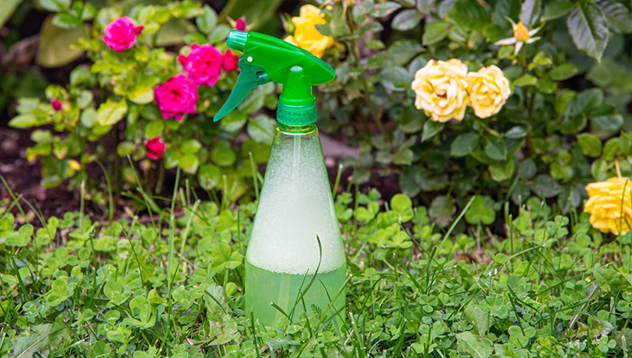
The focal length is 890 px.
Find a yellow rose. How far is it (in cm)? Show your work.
Pixel: (442, 89)
Endpoints: (440, 61), (444, 122)
Size in pixels = sqrt((444 - 440)^2 + (122 - 61)^2) = 61 px
True size: about 6.8 cm
Depth = focal length * true size / size in pixels = 890 * 6.8 / 61 = 99.2 cm
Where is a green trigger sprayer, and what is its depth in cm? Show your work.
Pixel: (290, 190)
Endpoints: (275, 38), (300, 314)
Size in pixels = sqrt((300 - 275)^2 + (314 - 38)^2) = 277 px
True size: about 25.6 cm
Depth = focal length * true size / size in pixels = 890 * 25.6 / 277 = 82.3 cm
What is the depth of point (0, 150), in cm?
140.7
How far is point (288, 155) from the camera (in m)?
0.81
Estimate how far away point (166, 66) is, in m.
1.14
